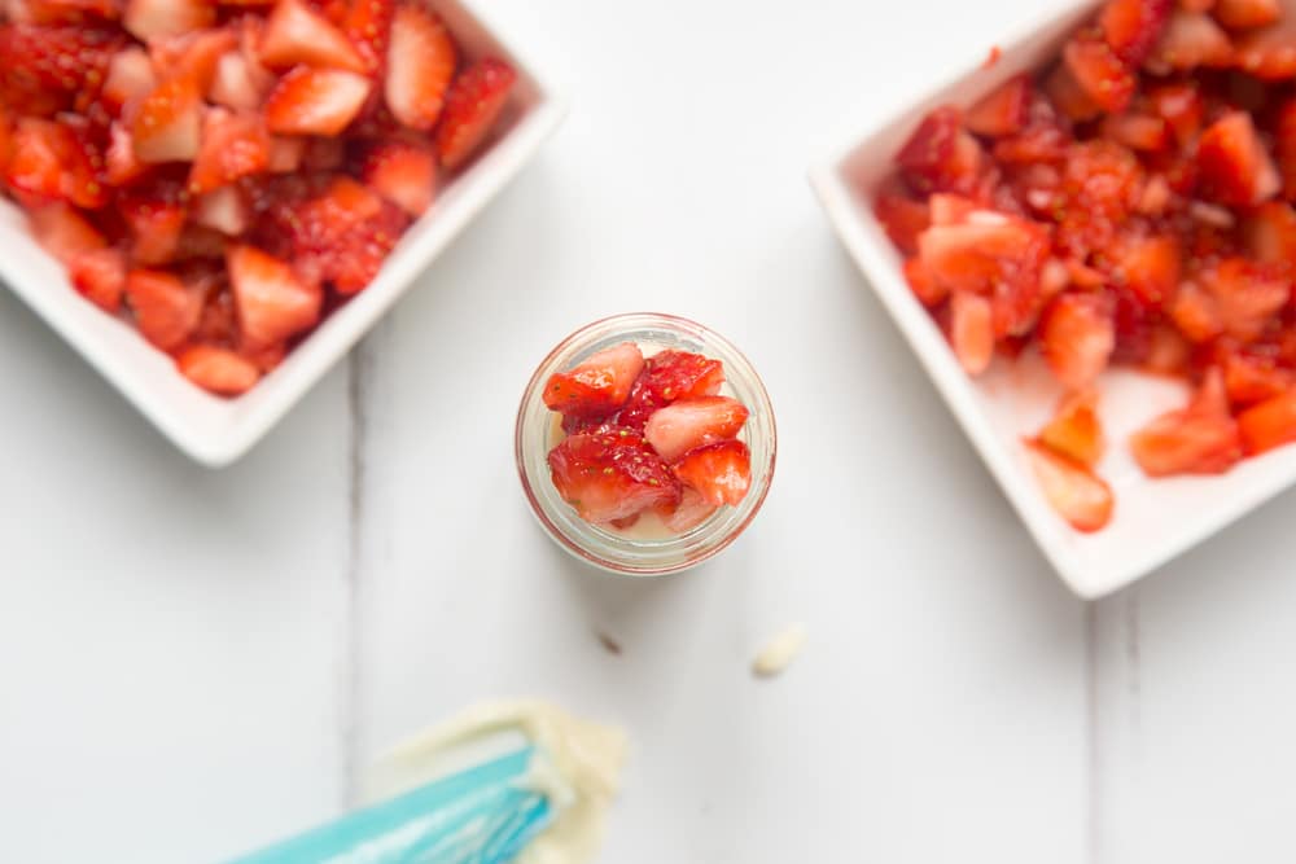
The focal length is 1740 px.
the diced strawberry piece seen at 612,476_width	0.021m.
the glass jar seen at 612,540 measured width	0.061m.
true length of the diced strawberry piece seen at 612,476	0.029m.
